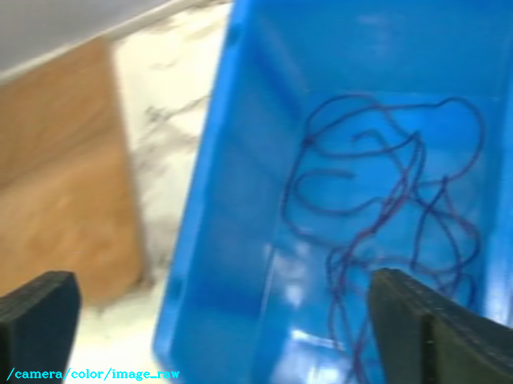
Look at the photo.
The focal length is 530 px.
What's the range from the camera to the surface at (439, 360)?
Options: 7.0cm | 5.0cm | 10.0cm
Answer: 10.0cm
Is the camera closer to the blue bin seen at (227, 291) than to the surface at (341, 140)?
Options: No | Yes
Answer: Yes
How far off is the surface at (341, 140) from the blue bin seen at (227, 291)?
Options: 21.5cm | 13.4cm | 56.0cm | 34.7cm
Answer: 13.4cm
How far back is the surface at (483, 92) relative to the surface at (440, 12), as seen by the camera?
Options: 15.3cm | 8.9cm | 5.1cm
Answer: 5.1cm
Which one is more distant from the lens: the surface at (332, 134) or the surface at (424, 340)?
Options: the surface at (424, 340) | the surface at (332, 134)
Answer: the surface at (332, 134)
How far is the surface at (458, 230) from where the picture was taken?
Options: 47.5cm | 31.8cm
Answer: 31.8cm
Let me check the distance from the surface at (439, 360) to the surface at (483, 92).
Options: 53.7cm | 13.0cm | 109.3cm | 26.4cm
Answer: 26.4cm
